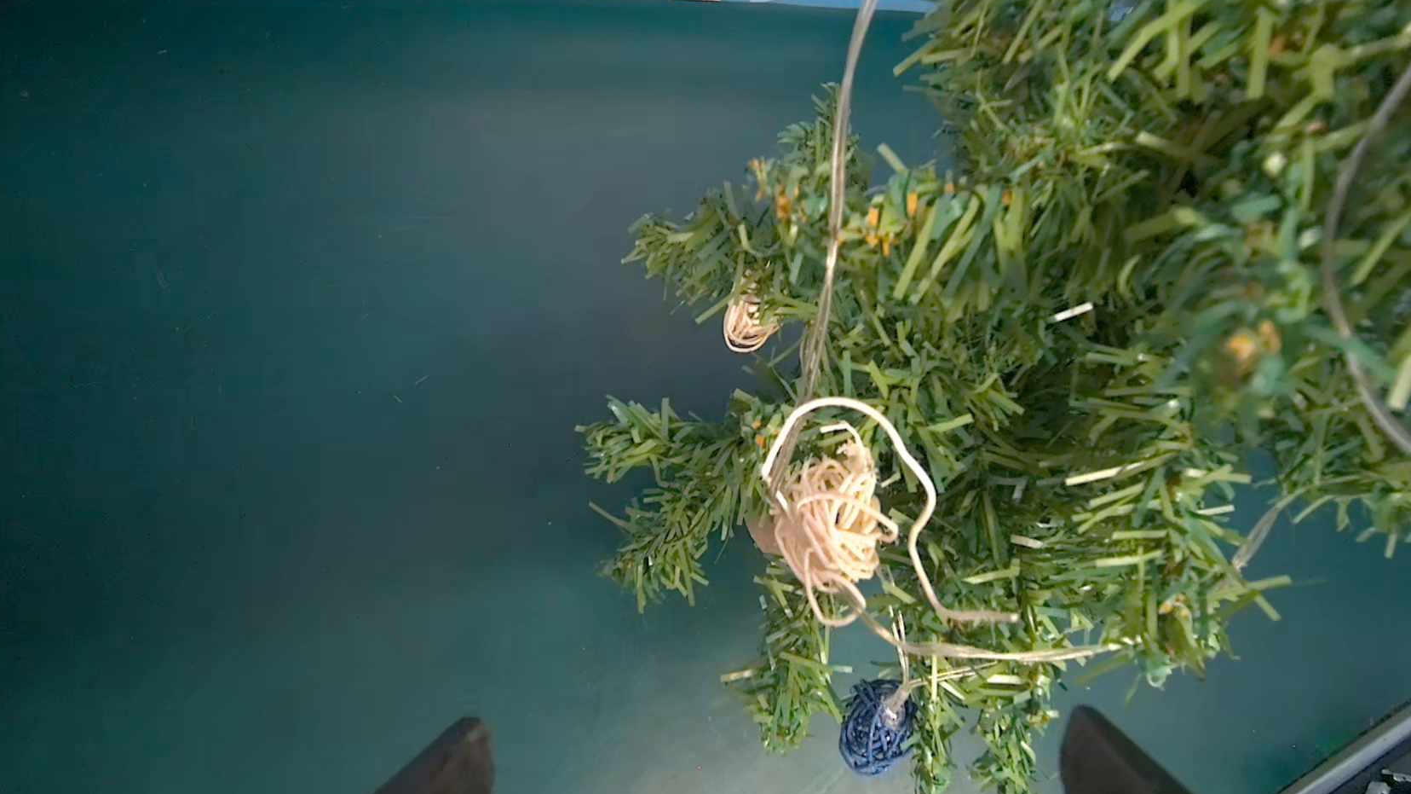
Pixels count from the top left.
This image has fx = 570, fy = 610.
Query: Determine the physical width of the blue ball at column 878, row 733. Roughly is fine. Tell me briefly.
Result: I'd put it at 25 mm.
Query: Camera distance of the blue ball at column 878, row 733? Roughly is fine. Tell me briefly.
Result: 207 mm from the camera.
